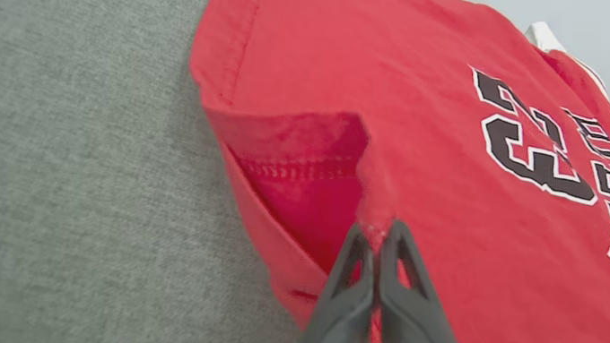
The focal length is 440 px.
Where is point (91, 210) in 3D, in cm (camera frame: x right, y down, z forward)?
(-5.2, 1.0, 11.5)

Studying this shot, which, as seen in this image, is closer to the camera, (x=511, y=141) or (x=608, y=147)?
(x=511, y=141)

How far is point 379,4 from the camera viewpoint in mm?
237

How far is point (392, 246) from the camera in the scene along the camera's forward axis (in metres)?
0.089

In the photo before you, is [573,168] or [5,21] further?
[573,168]

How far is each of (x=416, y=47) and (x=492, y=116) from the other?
5.5 centimetres

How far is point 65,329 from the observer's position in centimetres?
10.0

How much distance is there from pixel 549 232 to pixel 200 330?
15.6cm

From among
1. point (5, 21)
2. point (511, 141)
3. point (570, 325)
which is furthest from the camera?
point (511, 141)

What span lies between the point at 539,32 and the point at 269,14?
295 millimetres

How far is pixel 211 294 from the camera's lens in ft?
0.381

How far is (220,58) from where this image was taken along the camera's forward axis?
0.158 m

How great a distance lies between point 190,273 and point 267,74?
7.9cm

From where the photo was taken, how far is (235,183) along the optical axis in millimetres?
128

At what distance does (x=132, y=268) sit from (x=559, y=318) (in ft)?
0.513

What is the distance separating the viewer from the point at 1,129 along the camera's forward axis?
0.381 ft

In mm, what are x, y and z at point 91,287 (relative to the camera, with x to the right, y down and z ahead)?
(-49, 27, 106)

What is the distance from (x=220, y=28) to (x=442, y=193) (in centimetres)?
10.5

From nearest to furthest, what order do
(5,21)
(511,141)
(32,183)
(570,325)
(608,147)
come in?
(32,183)
(5,21)
(570,325)
(511,141)
(608,147)

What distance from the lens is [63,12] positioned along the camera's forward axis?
0.470ft

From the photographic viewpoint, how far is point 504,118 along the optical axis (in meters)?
0.230

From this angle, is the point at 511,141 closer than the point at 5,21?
No

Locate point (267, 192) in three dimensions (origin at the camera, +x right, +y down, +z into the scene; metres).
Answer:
(-0.011, 0.006, 0.130)
